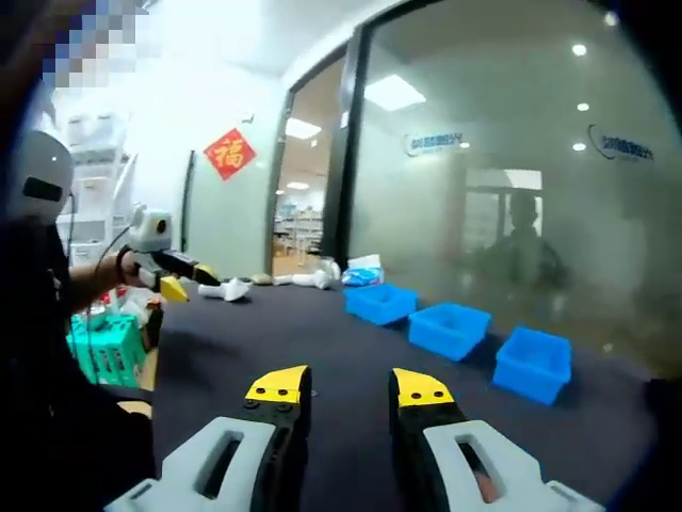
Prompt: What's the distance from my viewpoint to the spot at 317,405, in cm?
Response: About 21.1 centimeters

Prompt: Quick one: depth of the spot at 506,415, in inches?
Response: About 7.0 inches

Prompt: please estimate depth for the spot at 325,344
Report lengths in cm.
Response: About 36.4 centimeters

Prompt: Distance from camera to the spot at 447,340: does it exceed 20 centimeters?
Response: Yes

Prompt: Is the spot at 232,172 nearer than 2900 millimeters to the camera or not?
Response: Yes

